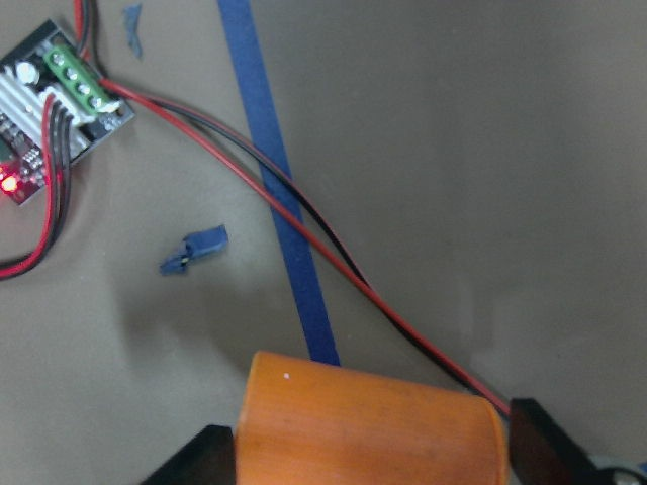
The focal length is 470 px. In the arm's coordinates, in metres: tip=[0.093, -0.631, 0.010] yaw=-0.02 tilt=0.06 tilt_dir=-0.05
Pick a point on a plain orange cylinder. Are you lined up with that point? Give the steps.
Plain orange cylinder: at (317, 423)
Going straight down, the gripper lands at: (362, 412)
Gap right in the picture ≈ -0.016 m
Gap up in the picture ≈ 0.010 m (as if seen from straight overhead; perspective puts the point's pixel below the landing spot)
Picture right, in the arm's axes = (cos(yaw), sin(yaw)) = (cos(-0.02), sin(-0.02)) = (1.000, -0.020)
Picture up, in the arm's axes = (-sin(yaw), cos(yaw)) = (0.020, 1.000)
Move = gap right × picture right + gap up × picture up = -0.016 × (1.000, -0.020) + 0.010 × (0.020, 1.000) = (-0.016, 0.010) m
Goal = tip + move = (0.093, -0.631) + (-0.016, 0.010) = (0.077, -0.621) m
Length of the move = √((-0.016)² + 0.010²) = 0.019 m
Lined up (within 0.02 m)? 0.019 < 0.02, so yes
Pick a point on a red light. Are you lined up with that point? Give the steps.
Red light: at (10, 184)
Going straight down, the gripper lands at: (362, 412)
Gap right in the picture ≈ -0.115 m
Gap up in the picture ≈ 0.080 m
Picture right, in the arm's axes = (cos(yaw), sin(yaw)) = (cos(-0.02), sin(-0.02)) = (1.000, -0.020)
Picture up, in the arm's axes = (-sin(yaw), cos(yaw)) = (0.020, 1.000)
Move = gap right × picture right + gap up × picture up = -0.115 × (1.000, -0.020) + 0.080 × (0.020, 1.000) = (-0.113, 0.082) m
Goal = tip + move = (0.093, -0.631) + (-0.113, 0.082) = (-0.020, -0.549) m
Length of the move = √((-0.113)² + 0.082²) = 0.140 m
Lined up (within 0.02 m)? 0.140 ≥ 0.02, so no
